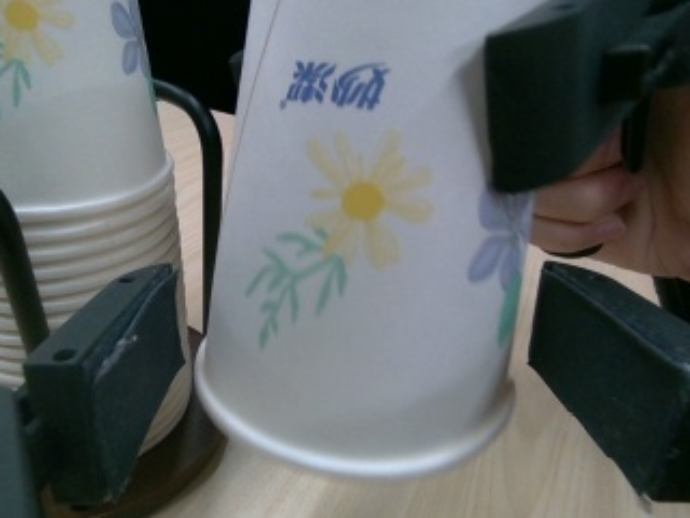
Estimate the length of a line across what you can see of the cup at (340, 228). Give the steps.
Physical span ≈ 5.2 cm
Edges: (225, 218), (523, 246)
Apparent span = sqrt((523 - 225)^2 + (246 - 218)^2) = 299 px
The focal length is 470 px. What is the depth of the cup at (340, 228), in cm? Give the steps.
Distance = focal length * physical span / apparent span = 470 * 5.2 / 299 = 8.2 cm
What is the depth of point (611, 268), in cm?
36.9
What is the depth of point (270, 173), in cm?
7.6
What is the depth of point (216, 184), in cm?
15.3
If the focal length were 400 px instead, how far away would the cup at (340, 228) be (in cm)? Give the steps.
Distance = focal length * physical span / apparent span = 400 * 5.2 / 299 = 7.0 cm
